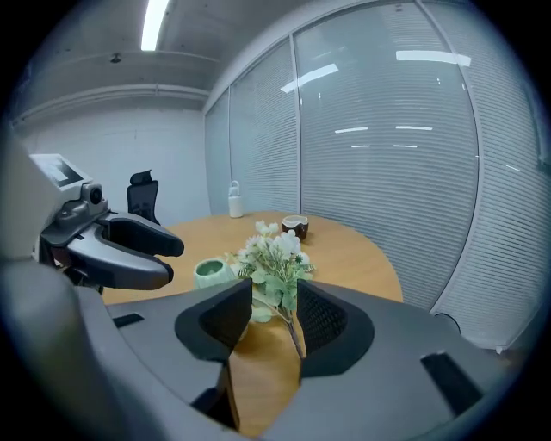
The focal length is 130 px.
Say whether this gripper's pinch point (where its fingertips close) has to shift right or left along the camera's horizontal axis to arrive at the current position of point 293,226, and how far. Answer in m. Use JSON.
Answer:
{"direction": "right", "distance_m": 0.070}

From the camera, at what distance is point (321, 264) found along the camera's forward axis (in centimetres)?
31.5

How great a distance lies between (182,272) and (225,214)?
2.057 ft

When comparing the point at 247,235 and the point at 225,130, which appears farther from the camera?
the point at 225,130

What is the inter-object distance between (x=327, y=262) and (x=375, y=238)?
21.44 inches

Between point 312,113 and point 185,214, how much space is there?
103.14 inches

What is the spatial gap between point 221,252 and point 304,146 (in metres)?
0.857

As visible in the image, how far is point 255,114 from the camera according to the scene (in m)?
1.098

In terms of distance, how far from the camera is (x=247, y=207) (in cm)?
150.0

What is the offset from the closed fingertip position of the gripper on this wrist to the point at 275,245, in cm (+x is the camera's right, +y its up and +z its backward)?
(0.9, -0.1, -13.3)

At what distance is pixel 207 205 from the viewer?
8.239 feet

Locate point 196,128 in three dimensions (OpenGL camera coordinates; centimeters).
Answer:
(-154.1, 174.3, -204.2)

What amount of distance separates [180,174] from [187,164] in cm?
23.7

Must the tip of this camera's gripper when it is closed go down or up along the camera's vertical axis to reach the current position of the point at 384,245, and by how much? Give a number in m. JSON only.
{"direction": "down", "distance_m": 0.113}

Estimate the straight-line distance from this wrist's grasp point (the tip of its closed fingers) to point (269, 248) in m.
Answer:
0.130

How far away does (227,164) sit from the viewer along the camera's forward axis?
1.647 meters

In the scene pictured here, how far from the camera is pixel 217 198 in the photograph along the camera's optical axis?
6.945ft

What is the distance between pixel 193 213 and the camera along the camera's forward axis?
7.735ft

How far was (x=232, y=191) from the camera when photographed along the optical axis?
740mm

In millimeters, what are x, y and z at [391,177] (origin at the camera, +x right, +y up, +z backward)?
(602, 208, -524)

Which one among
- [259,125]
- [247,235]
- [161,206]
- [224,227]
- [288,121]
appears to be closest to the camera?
[247,235]

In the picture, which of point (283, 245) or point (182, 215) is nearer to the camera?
point (283, 245)

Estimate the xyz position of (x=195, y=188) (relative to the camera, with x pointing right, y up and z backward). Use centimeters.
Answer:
(-156.8, 56.8, -228.7)

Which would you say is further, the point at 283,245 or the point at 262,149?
the point at 262,149

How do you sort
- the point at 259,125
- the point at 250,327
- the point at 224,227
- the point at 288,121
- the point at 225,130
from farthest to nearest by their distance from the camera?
the point at 225,130 → the point at 259,125 → the point at 288,121 → the point at 224,227 → the point at 250,327

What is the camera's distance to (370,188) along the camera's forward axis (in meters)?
0.616

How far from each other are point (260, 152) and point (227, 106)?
3.534 feet
